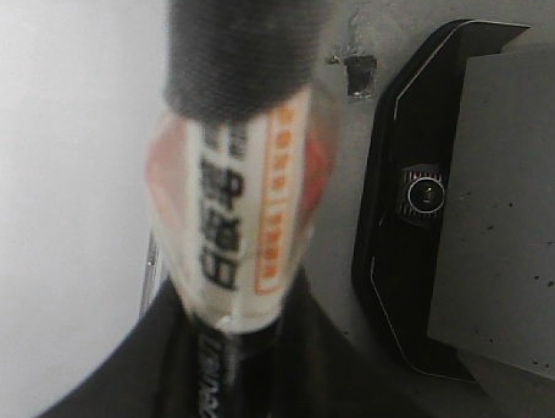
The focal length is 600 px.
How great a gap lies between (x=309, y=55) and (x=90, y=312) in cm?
27.3

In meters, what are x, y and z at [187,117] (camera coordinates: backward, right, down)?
(-0.082, -0.013, -0.013)

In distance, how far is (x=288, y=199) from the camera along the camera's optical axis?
8.7cm

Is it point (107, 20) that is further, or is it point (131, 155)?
point (131, 155)

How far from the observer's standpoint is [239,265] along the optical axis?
0.090m

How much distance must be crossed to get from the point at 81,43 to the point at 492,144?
59.2 cm

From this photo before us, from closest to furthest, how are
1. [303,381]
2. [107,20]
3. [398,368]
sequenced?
[303,381] → [107,20] → [398,368]

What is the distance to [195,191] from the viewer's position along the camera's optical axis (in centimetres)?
8.6

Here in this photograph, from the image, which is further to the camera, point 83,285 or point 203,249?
point 83,285

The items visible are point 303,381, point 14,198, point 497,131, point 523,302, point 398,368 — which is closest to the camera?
point 303,381

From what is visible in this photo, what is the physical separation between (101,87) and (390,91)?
777 mm

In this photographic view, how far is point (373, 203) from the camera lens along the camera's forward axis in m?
0.981

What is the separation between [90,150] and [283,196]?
0.783ft

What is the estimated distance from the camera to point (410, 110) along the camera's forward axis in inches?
37.01

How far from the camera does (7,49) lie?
256 millimetres

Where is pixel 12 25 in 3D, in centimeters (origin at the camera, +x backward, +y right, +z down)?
(-25.7, -11.7, -8.1)

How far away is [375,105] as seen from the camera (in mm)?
1059

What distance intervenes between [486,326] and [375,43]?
55.6 centimetres

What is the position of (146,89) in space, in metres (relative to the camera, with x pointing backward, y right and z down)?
(-0.328, -0.073, -0.066)

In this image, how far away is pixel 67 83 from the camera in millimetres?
285

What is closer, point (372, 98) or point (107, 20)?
point (107, 20)

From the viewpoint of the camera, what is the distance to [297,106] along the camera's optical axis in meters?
0.080

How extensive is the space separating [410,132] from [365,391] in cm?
88.3
